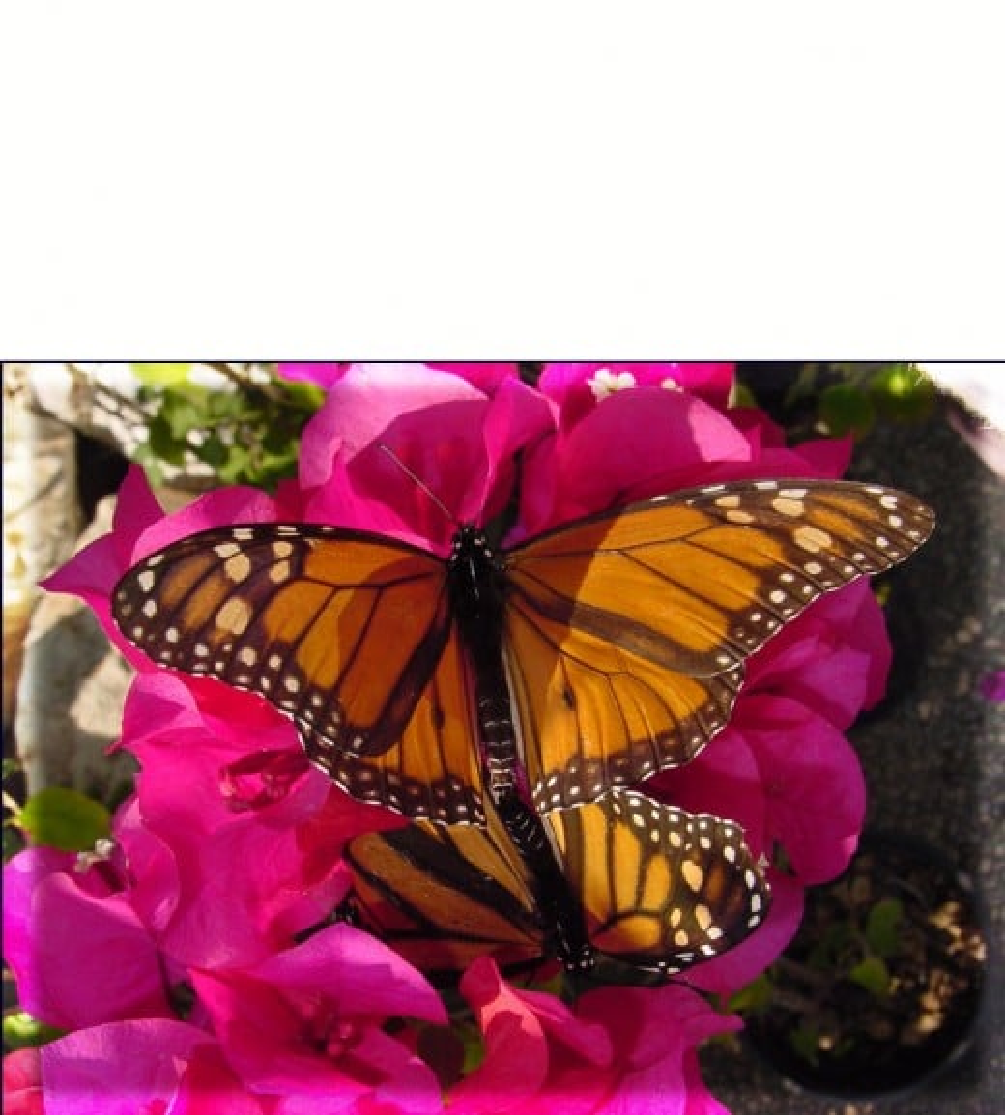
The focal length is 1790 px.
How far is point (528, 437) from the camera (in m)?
0.21
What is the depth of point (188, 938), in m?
0.20
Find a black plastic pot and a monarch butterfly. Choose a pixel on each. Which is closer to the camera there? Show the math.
Black plastic pot: pixel (913, 994), depth ≈ 28.6 cm
Monarch butterfly: pixel (513, 636), depth ≈ 21.1 cm
Comparison: 21.1 < 28.6
Closer to the camera: monarch butterfly
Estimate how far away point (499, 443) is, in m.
0.21
